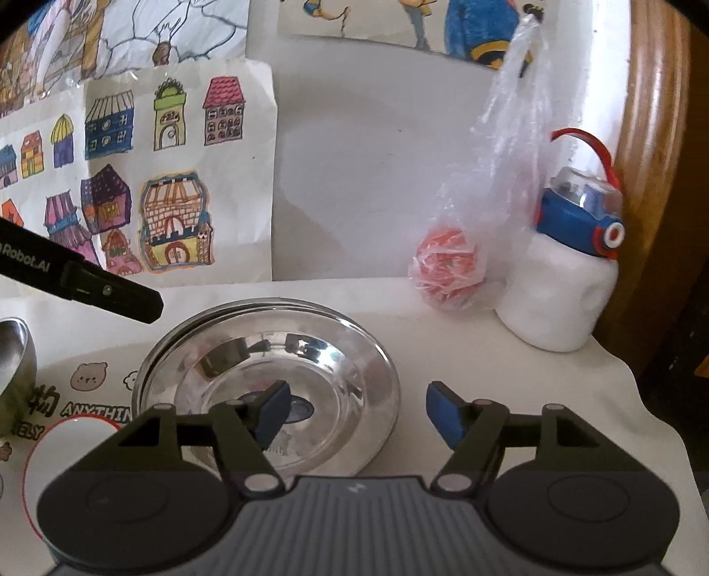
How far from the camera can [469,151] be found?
0.753ft

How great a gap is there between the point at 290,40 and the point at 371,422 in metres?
0.29

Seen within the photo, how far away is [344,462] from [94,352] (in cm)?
24.3

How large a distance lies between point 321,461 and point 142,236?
277 mm

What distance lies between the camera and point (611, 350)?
303 millimetres

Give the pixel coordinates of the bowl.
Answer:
(13,354)

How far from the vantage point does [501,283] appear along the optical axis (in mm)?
270

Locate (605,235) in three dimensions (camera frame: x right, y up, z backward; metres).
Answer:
(0.191, 0.056, -0.196)

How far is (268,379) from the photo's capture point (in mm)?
216

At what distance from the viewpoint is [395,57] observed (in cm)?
22.7

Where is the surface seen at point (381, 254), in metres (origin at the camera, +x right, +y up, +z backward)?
(0.025, 0.056, -0.343)

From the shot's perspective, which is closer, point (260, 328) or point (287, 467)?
point (287, 467)

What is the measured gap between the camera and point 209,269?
30.8 centimetres

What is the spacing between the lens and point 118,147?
0.22 metres

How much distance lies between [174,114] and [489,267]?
308mm

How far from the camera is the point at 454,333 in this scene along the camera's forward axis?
0.28 metres

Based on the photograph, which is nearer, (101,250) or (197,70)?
(197,70)

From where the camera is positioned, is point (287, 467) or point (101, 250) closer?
point (287, 467)
